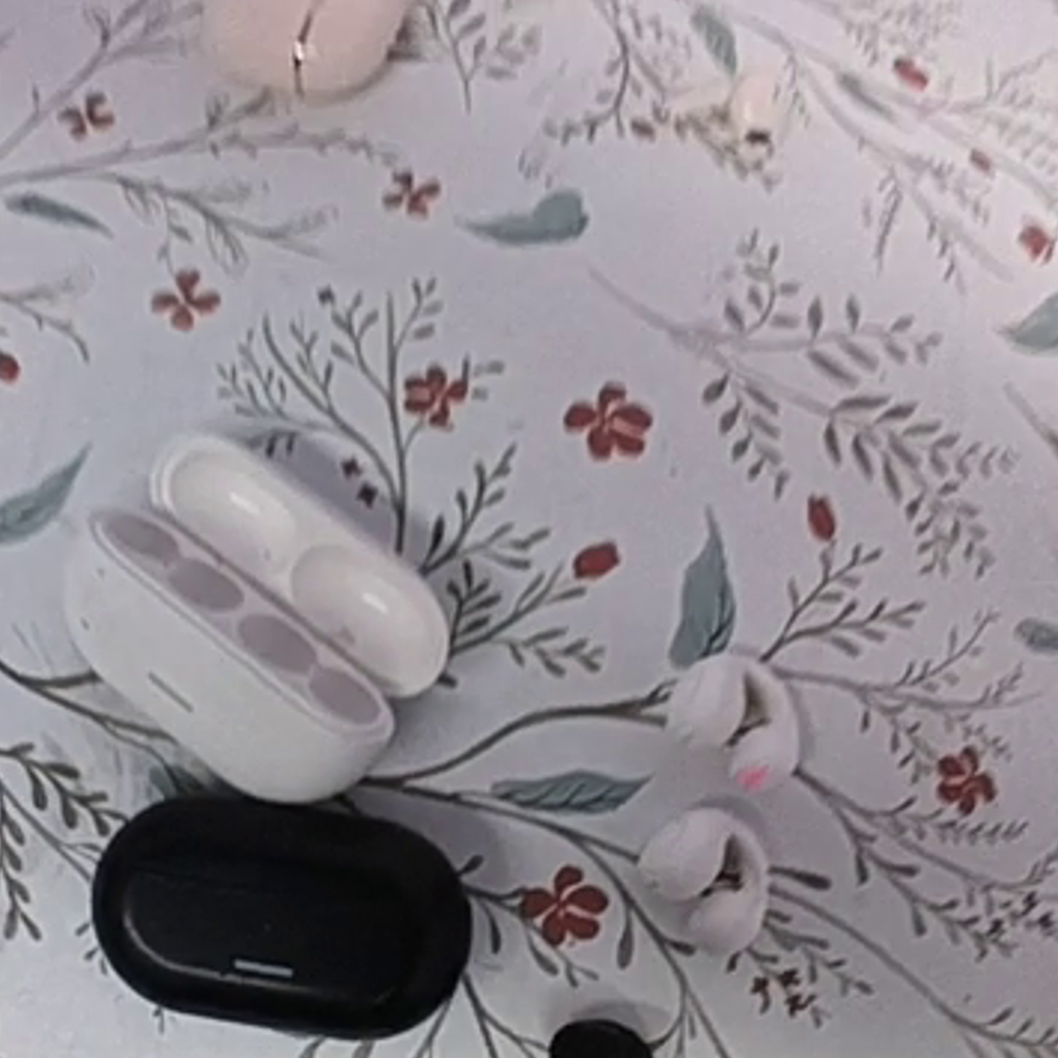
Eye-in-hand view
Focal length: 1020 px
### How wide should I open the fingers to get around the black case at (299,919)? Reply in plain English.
roughly 3.7 cm

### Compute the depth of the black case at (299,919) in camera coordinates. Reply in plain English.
Estimated at 16.4 cm.

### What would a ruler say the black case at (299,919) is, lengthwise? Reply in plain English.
That's around 6.5 cm.

